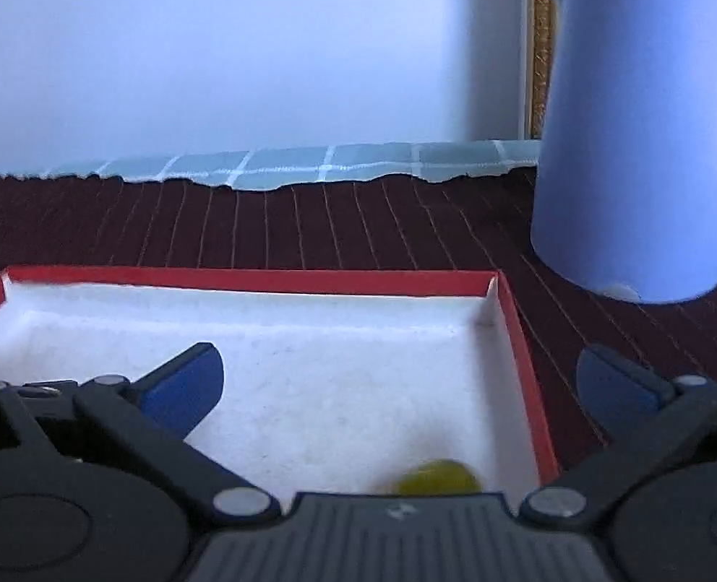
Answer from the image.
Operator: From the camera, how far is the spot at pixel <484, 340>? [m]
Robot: Roughly 0.275 m from the viewpoint.
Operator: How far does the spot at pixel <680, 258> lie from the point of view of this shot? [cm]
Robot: 28.5 cm.
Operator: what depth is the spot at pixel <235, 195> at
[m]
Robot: That's 0.462 m.
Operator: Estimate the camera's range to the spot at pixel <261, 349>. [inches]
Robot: It's roughly 11.2 in from the lens.
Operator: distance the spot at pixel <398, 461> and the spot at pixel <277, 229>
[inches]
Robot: Around 9.2 in, point to point.
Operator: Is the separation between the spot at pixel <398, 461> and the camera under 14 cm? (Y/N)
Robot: N
